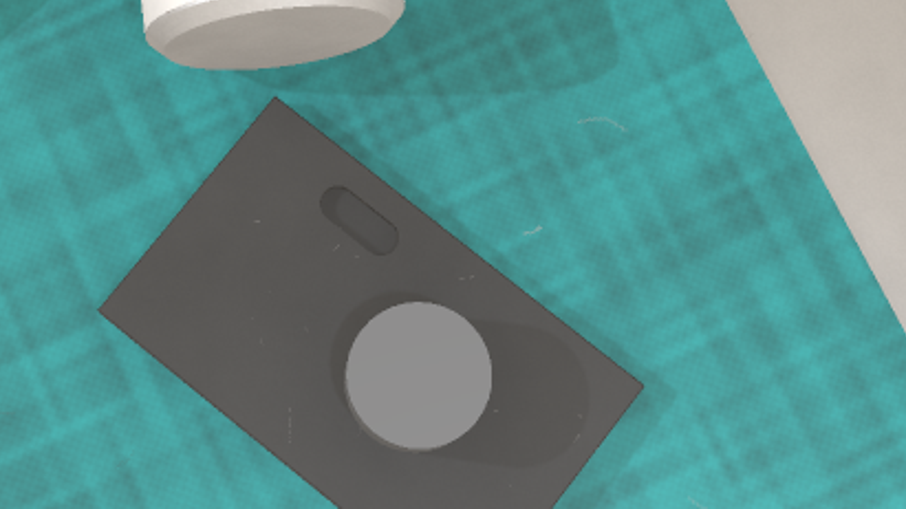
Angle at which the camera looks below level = 81°
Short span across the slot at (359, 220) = 0.010 m
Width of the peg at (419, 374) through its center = 0.036 m
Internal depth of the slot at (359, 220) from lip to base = 0.004 m
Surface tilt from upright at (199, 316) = 90°
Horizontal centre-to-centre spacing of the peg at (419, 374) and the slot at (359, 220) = 0.044 m
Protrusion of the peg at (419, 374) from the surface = 0.022 m
